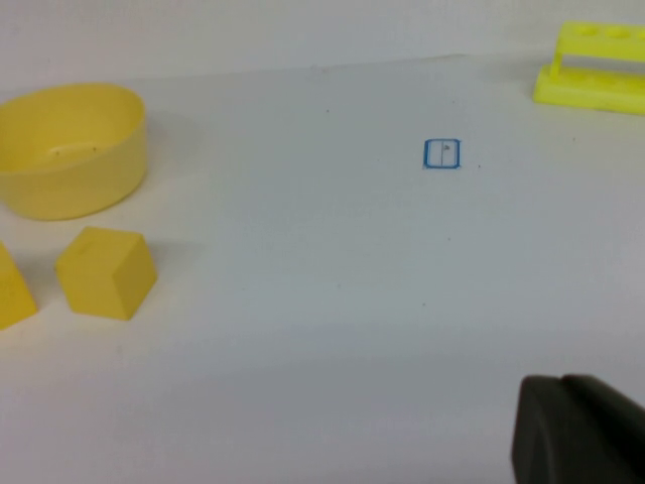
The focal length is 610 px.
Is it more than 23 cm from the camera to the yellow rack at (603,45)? Yes.
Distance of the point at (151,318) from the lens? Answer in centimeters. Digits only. 36.3
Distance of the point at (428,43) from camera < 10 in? No.
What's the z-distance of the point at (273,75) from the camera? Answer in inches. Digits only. 23.4
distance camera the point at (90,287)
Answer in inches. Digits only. 13.7
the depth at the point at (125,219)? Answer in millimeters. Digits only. 437
